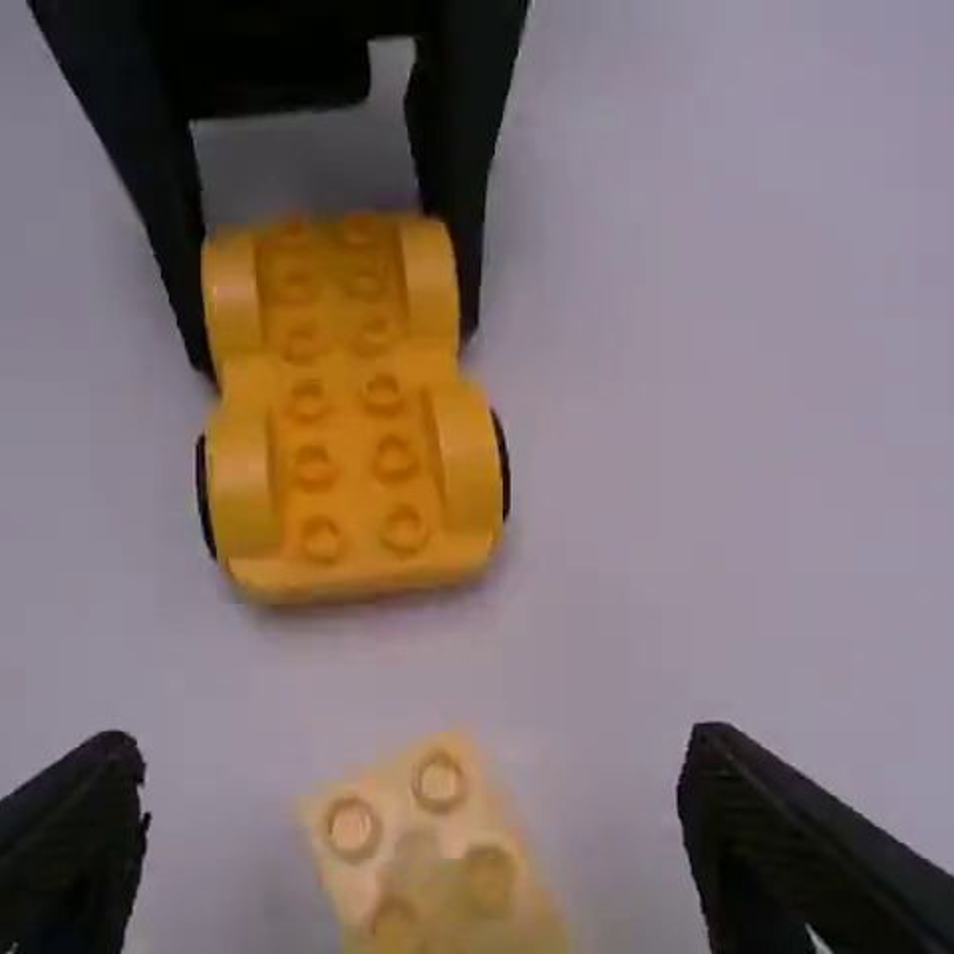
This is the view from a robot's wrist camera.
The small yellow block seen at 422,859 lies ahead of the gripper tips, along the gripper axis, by 2.0cm.
